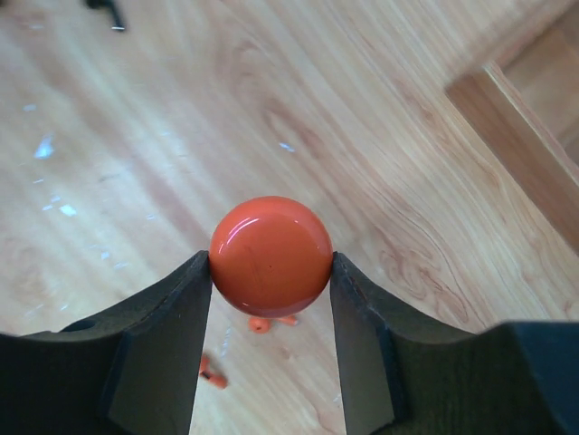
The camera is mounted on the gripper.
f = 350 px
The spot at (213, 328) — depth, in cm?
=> About 24.4 cm.
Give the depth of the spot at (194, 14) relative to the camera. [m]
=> 0.229 m or so.
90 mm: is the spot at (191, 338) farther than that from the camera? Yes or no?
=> Yes.
